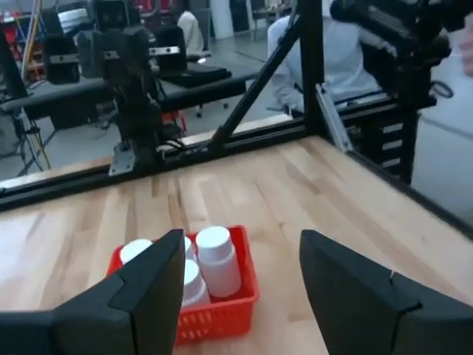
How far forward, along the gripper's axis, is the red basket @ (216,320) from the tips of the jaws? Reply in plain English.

I'd say 16.0 cm.

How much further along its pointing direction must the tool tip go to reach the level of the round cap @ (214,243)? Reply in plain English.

20.4 cm or so.

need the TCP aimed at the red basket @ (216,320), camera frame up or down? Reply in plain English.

Down, toward the red basket @ (216,320).

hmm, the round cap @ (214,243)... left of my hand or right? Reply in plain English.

Hmm, left.

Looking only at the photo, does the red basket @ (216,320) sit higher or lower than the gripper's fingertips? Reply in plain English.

In the photo, the red basket @ (216,320) appears lower than the gripper's fingertips.

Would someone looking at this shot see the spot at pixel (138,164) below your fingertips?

No.

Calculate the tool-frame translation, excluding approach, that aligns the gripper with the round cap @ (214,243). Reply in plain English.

Shift 1.0 cm left and 11.6 cm down.

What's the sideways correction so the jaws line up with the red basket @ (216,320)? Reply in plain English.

My estimate is 0.8 cm left.

